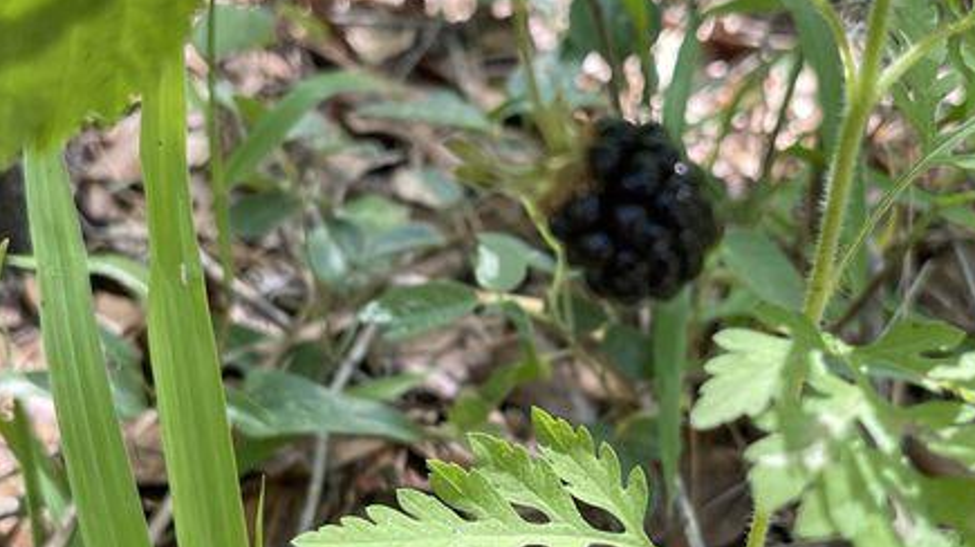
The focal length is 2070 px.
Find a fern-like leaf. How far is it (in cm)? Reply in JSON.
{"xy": [512, 527], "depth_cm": 21.3}
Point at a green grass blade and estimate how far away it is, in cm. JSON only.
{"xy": [200, 449], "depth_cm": 23.3}
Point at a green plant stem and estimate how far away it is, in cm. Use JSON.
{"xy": [216, 162], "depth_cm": 29.6}
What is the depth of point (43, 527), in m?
0.302
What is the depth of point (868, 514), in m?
0.174
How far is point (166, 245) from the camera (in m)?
0.234
